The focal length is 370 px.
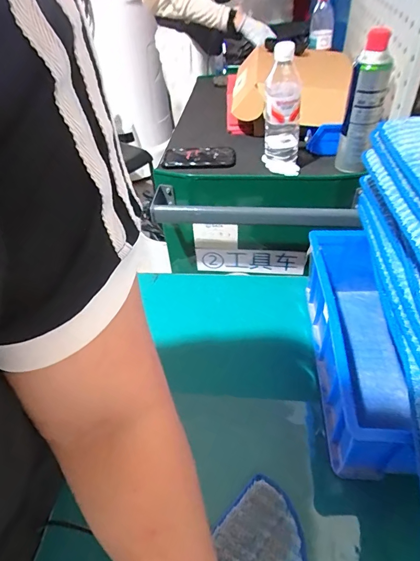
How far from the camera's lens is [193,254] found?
914 millimetres

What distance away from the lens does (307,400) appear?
521mm

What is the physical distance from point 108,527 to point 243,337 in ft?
1.345

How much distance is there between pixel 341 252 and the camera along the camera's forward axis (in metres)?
0.616

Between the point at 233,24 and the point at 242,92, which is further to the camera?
the point at 233,24

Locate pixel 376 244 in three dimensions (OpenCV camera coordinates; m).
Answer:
(0.244, -0.052, 0.536)

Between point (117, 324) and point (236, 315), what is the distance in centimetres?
47.2

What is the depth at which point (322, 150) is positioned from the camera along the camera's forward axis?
78.6cm

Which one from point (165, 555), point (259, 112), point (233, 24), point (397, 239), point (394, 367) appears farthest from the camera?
point (233, 24)

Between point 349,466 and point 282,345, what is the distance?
0.663 ft

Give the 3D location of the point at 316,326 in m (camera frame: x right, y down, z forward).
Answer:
(0.176, 0.077, 0.608)

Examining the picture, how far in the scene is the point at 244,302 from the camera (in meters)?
0.672

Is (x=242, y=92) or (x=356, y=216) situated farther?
(x=242, y=92)

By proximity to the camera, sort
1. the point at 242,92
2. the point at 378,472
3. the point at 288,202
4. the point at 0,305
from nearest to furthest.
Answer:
the point at 0,305 → the point at 378,472 → the point at 288,202 → the point at 242,92

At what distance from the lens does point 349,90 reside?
27.83 inches

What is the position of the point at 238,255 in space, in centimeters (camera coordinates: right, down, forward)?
(6.9, -6.1, 88.9)

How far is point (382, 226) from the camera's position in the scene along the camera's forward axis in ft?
1.760

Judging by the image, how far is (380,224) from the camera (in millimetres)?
543

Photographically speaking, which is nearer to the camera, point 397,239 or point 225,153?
point 397,239

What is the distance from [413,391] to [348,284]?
1.011 feet

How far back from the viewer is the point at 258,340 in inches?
23.87

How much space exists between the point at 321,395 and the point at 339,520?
0.180 m

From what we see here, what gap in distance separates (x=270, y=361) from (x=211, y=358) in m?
0.094
